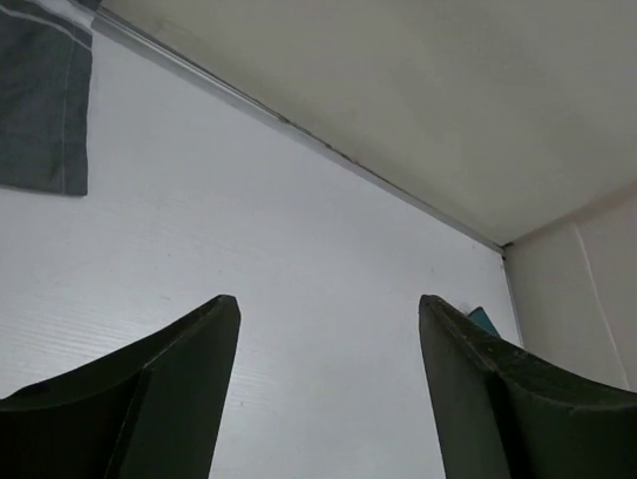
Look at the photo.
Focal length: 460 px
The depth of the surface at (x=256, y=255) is 50 centimetres.
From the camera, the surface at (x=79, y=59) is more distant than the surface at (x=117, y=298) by 6 centimetres.
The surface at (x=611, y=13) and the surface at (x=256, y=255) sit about 50 centimetres from each other.
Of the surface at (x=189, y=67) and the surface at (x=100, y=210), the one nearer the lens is the surface at (x=100, y=210).
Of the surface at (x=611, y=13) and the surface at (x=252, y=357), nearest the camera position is the surface at (x=252, y=357).
